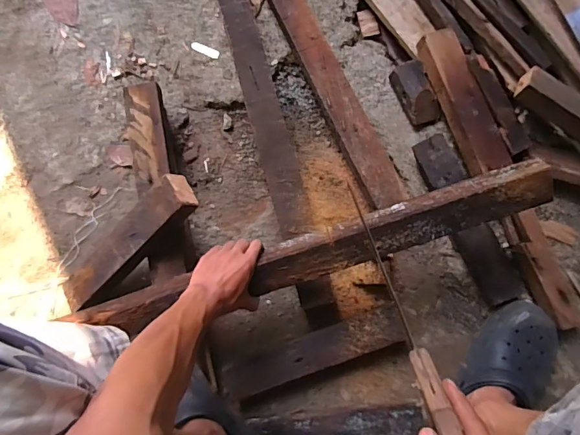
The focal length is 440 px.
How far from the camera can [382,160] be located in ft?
2.609

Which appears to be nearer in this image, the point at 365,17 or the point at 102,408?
the point at 102,408

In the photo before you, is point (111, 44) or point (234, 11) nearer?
point (234, 11)

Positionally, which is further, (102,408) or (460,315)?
(460,315)

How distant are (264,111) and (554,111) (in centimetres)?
49.2

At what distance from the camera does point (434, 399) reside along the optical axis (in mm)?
400

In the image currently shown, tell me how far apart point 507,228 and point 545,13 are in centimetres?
39.9

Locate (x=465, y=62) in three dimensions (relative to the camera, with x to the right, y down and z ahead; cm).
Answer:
(31.5, -27.8, 78.5)

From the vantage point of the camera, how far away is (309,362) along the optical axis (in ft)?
2.458

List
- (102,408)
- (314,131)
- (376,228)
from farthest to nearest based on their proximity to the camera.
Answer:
(314,131), (376,228), (102,408)

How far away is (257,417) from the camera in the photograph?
780 mm

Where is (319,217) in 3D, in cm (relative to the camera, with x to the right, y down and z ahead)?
(5.6, -0.1, 82.8)

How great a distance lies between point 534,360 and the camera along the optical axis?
711 millimetres

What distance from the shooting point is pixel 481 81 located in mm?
784

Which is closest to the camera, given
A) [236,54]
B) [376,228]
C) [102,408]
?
[102,408]

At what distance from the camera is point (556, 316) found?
0.748 meters

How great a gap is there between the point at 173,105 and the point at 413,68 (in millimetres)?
473

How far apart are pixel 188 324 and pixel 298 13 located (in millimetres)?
643

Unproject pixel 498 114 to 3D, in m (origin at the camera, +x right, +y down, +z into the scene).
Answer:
(0.374, -0.184, 0.785)

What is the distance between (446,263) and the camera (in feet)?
2.666

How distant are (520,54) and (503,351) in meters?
0.522

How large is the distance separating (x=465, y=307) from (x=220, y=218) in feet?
1.618

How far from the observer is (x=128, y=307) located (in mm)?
676
